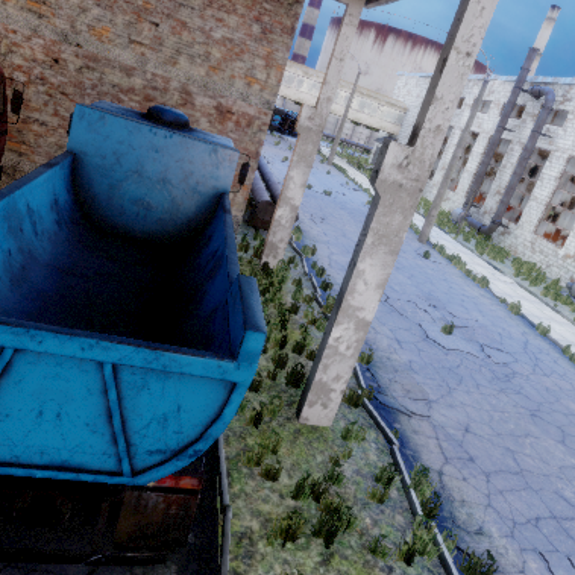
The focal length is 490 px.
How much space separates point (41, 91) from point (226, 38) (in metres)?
4.94

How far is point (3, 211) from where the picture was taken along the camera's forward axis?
224 inches

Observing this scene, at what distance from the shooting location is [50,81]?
1257cm

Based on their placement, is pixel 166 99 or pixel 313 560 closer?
pixel 313 560

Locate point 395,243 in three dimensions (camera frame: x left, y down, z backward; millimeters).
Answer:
(-1669, -690, -7288)

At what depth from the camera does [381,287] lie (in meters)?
7.58

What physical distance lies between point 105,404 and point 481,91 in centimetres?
2378

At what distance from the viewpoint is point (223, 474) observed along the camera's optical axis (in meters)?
6.76

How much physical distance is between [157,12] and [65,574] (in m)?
12.1

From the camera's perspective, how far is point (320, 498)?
6900mm

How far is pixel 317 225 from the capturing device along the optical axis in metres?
21.8

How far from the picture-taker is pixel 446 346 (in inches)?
515

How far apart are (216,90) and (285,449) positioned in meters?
9.80

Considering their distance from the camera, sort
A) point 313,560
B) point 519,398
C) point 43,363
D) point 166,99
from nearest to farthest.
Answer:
point 43,363 → point 313,560 → point 519,398 → point 166,99

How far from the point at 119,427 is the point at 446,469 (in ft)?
20.8

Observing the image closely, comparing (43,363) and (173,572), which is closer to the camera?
(43,363)

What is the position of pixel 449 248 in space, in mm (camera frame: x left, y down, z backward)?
(-9108, -2251, -26322)

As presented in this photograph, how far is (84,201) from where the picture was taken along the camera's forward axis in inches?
340

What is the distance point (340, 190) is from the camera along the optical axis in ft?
109

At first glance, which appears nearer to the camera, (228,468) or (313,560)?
(313,560)

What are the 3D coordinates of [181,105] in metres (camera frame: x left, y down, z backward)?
(2.86, -5.02, -13.21)

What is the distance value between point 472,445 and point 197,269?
621 cm

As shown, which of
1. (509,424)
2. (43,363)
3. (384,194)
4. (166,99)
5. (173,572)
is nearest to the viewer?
(43,363)
